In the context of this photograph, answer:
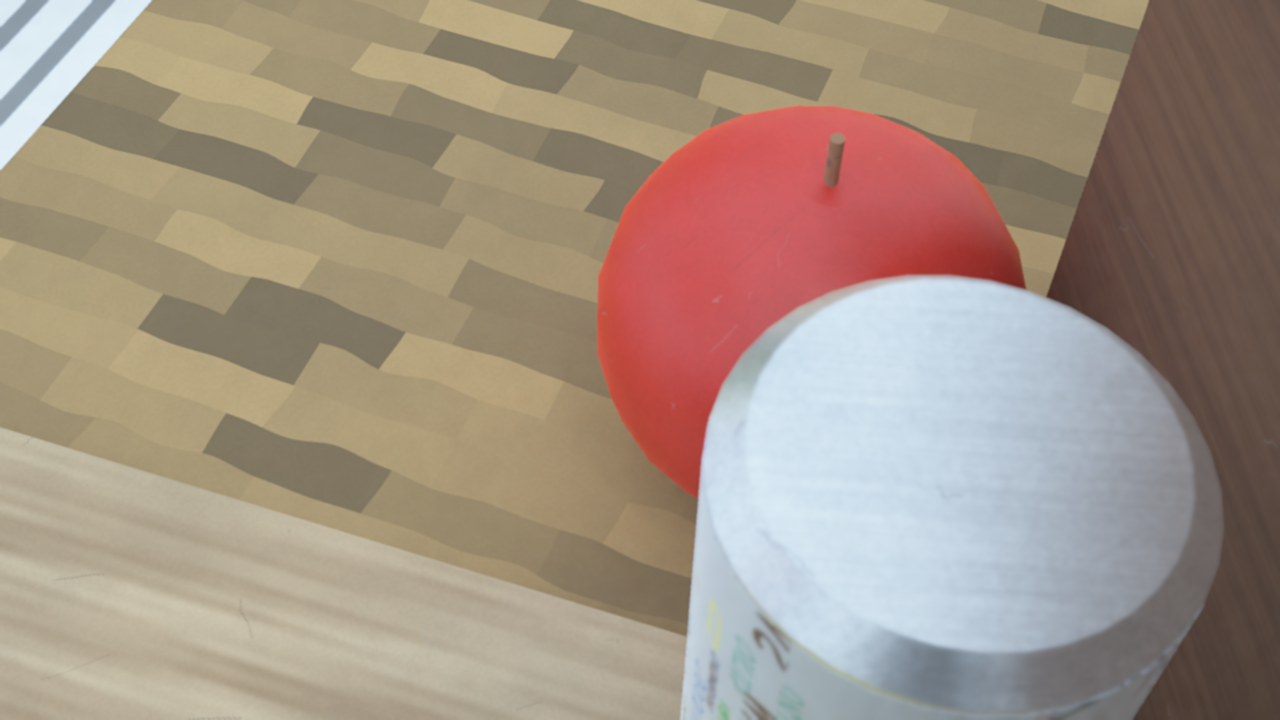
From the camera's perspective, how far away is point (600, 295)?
11.31 inches

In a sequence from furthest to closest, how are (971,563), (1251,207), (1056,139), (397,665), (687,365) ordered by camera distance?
(1056,139) → (397,665) → (687,365) → (1251,207) → (971,563)

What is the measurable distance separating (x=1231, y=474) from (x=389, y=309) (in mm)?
182

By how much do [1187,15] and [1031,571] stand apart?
11.7cm

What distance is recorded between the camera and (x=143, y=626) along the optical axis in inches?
11.53

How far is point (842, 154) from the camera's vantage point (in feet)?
0.849

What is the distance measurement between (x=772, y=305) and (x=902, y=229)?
26 mm

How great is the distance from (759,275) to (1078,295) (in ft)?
0.216

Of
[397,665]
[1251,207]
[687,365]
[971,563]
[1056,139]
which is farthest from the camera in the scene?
[1056,139]

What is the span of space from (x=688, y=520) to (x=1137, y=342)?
9.5cm

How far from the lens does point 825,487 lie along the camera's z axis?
15.5 cm

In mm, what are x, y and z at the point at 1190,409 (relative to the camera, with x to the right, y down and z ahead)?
(85, 8, 241)

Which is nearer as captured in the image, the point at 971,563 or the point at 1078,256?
the point at 971,563

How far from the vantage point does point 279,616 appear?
0.295 m

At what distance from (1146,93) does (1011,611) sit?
129 millimetres

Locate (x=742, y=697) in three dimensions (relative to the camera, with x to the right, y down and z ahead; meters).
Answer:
(0.011, 0.036, 0.169)

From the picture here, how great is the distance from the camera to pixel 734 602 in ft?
0.517

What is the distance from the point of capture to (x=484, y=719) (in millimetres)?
283

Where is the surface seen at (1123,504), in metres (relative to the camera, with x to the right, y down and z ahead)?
(0.048, 0.014, 0.154)

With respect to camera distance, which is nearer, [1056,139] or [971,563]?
[971,563]

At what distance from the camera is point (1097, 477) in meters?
0.156

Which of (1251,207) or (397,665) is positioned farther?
(397,665)

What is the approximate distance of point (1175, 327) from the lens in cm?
24.4
